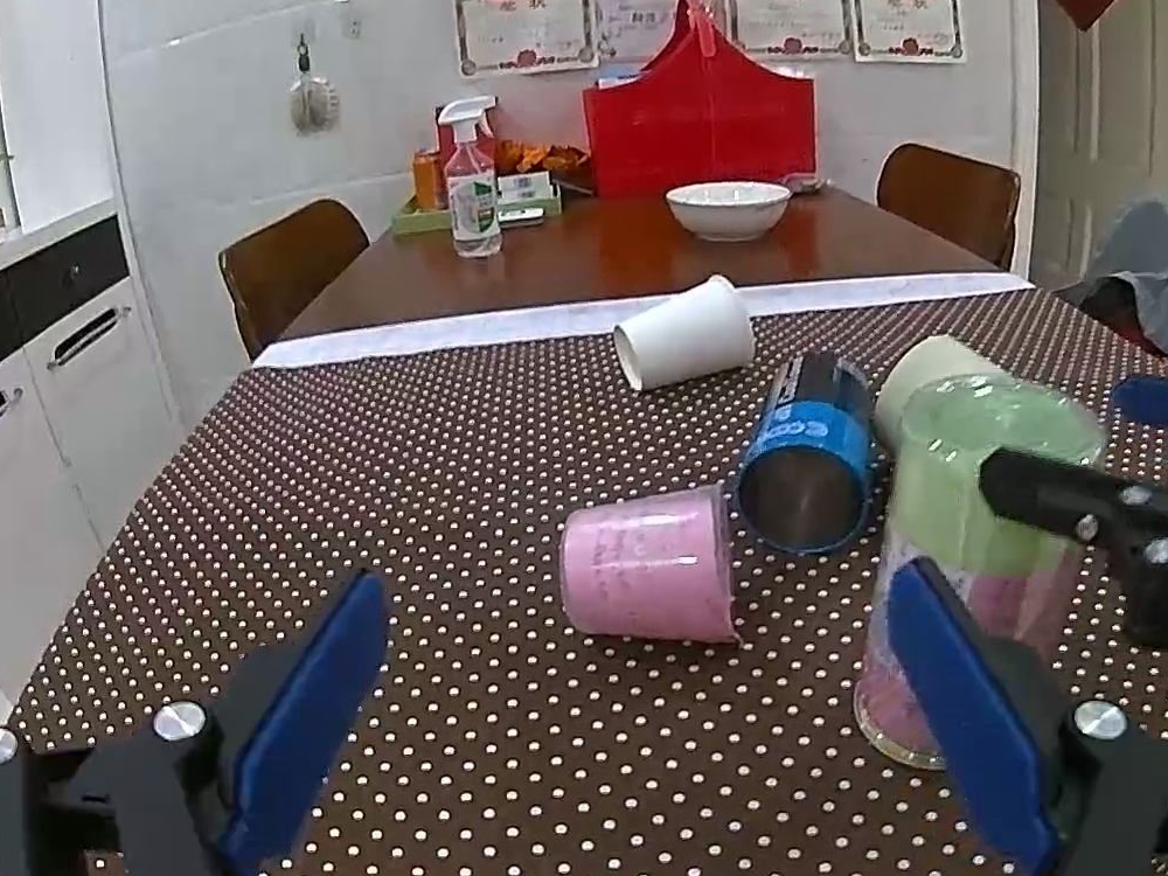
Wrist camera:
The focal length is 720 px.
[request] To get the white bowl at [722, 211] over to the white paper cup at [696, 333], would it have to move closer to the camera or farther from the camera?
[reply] closer
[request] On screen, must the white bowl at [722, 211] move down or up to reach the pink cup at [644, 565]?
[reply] down
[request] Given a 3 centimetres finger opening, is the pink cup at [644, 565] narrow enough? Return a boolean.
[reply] false
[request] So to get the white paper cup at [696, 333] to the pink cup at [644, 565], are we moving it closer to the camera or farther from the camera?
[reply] closer
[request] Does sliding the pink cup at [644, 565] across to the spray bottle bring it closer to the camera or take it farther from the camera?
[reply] farther
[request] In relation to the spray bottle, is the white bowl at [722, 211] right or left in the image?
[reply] right
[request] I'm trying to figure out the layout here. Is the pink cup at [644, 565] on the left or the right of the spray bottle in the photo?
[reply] right
